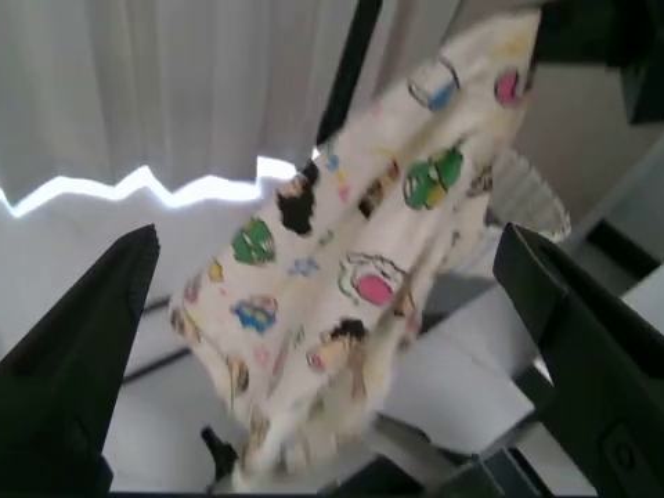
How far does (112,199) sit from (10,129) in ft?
0.98

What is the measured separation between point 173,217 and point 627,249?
1.54m

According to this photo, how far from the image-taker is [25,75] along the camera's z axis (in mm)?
1005

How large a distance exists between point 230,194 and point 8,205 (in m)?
0.60

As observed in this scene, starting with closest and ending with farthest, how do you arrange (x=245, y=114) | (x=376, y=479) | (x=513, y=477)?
(x=513, y=477) → (x=376, y=479) → (x=245, y=114)

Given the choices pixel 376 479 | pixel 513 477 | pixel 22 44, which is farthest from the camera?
pixel 22 44

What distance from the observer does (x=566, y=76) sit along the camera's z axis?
145.6 cm

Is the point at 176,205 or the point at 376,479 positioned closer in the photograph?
the point at 376,479

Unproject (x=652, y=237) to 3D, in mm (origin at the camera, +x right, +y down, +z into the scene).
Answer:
(1063, -39, 1605)

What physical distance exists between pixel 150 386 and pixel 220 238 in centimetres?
46.2

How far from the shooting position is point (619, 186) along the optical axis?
145.4cm

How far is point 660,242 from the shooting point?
62.81 inches

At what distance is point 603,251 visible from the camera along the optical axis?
1.72 metres

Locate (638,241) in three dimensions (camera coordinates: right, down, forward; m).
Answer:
(1.043, -0.026, 1.643)

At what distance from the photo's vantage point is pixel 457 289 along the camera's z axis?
3.313 feet

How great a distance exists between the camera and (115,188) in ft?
4.12

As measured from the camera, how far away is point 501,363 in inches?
49.50

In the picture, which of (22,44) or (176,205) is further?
(176,205)

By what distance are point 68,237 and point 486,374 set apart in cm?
114.4

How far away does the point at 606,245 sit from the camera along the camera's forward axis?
1.72 m

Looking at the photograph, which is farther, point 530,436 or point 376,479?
point 530,436

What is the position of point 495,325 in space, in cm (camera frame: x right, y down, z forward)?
(46.4, 22.1, 133.9)

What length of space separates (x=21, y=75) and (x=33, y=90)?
0.153ft
